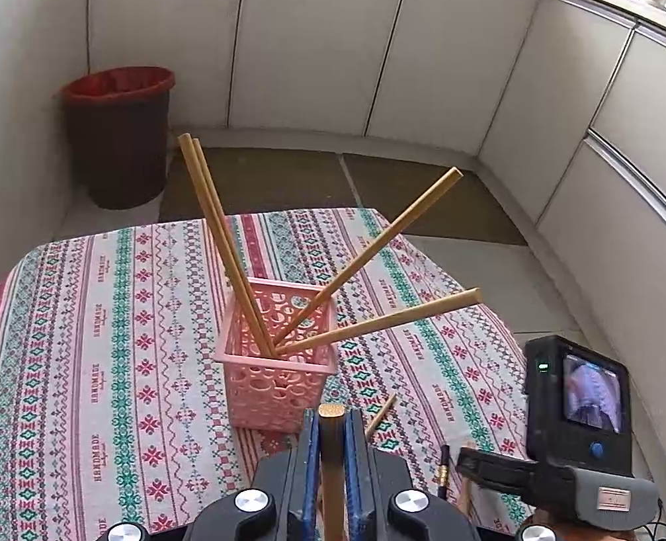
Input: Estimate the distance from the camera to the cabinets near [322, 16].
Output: 90.4 centimetres
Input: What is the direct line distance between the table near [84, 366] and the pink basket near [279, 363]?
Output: 20.8 centimetres
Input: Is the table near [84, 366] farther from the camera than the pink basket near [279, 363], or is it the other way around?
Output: the table
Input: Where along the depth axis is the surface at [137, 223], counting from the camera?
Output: 86.1 centimetres
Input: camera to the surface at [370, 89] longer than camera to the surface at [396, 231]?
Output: yes
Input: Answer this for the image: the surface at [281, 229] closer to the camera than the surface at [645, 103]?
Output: yes
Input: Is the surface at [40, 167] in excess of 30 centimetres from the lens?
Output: yes
